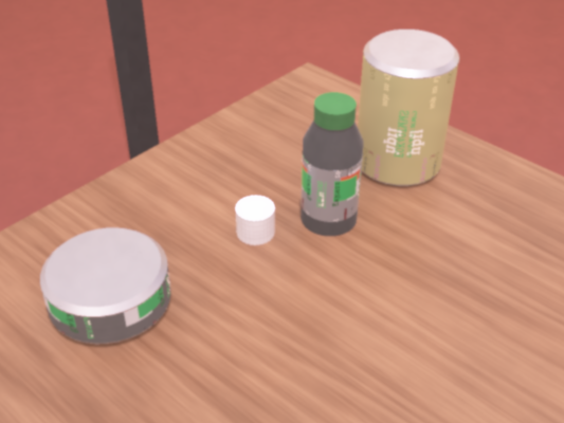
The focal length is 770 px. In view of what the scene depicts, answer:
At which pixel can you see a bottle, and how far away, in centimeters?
(331,166), 55.3 centimeters

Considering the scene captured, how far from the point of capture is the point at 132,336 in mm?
512

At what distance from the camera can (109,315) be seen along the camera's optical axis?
1.613 ft

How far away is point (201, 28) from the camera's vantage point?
2.878 meters

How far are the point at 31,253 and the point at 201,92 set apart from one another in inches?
78.44

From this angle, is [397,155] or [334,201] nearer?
[334,201]

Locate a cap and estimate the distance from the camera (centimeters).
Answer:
[255,220], 57.2 centimeters

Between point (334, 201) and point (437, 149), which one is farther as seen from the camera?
point (437, 149)

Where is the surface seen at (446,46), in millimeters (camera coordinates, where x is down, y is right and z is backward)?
(-130, 129, -603)

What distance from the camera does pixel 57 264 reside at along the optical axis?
1.707ft

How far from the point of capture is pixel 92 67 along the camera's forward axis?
8.695 feet

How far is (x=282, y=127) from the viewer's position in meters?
0.712

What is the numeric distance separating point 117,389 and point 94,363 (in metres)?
0.028

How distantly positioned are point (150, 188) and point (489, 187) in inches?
11.13

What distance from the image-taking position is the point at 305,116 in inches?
28.56

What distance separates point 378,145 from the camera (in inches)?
24.50

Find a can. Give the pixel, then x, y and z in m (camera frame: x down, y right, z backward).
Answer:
[405, 105], at (-0.081, 0.095, -0.589)

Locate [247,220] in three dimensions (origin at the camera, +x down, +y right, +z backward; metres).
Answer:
(0.007, -0.026, -0.574)

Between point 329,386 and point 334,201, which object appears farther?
point 334,201

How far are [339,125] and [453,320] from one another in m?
0.157
